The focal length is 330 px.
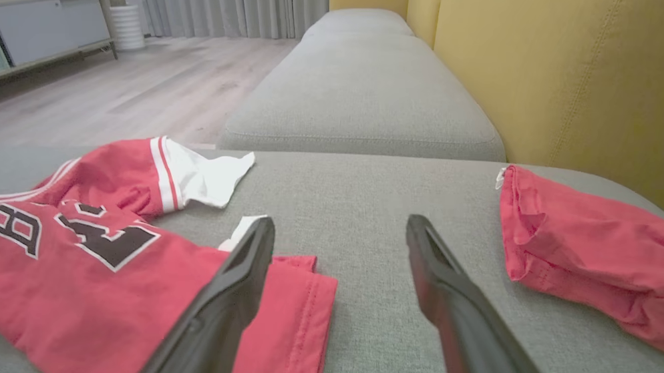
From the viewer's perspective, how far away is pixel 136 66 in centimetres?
251.5

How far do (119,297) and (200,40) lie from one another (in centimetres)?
380.5

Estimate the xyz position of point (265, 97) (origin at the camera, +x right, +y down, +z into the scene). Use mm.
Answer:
(-140, -187, 704)

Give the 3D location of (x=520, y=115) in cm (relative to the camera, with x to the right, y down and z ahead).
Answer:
(35.2, -13.3, 61.4)

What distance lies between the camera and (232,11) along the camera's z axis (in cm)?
344.3

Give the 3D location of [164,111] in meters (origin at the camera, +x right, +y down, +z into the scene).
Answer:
(-0.837, -0.374, 1.663)

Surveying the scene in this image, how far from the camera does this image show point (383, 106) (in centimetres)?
64.9

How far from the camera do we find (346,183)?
36.9cm

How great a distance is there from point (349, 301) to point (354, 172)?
191mm

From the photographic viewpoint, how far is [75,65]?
2.55 meters

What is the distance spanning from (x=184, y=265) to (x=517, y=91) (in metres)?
0.65

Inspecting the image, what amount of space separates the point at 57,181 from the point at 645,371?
50.4 cm

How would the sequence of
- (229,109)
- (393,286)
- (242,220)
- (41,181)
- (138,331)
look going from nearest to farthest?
(138,331), (393,286), (242,220), (41,181), (229,109)

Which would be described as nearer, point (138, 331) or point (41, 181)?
point (138, 331)

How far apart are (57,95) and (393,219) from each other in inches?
93.65

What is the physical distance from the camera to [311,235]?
0.29 metres

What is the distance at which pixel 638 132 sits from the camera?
0.49 m

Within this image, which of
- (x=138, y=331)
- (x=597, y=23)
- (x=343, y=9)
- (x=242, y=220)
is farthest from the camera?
(x=343, y=9)

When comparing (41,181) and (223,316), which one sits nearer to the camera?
(223,316)

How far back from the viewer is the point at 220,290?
0.08 m

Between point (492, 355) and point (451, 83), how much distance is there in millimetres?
849

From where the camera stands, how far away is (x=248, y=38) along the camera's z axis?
3.52 m
